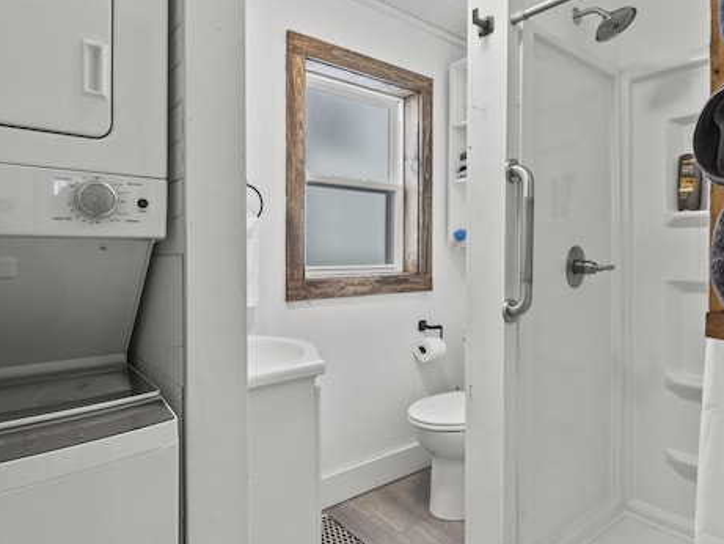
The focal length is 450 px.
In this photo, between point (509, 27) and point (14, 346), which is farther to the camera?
point (509, 27)

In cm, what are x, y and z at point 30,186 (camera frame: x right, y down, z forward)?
(-53, -14, 71)

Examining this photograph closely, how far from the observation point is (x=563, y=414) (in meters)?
1.72

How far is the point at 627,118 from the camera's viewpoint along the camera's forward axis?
197 cm

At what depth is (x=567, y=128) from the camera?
166 centimetres

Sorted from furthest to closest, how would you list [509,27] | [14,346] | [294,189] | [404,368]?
[404,368] → [294,189] → [509,27] → [14,346]

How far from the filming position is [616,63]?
1.93m

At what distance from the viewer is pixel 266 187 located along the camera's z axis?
1.88 meters

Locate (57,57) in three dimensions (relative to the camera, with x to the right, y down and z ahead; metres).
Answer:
(-0.50, -0.35, 0.72)

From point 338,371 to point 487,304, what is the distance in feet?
2.96

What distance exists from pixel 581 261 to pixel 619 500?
3.63 feet

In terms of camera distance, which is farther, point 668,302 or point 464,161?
point 464,161

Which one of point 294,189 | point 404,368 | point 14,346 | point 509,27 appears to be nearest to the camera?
point 14,346

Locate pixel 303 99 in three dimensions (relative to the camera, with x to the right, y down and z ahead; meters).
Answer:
(-0.26, -0.76, 1.97)

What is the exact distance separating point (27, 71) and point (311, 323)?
1476 mm

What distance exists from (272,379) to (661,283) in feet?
5.59

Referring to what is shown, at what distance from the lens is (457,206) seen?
8.40 feet

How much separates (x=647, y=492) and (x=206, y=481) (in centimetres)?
195

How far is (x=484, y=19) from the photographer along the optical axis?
1.39 metres

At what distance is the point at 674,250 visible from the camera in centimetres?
190

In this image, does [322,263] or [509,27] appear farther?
[322,263]

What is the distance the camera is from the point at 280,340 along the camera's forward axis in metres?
1.56

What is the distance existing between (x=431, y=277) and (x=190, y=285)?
5.88 ft
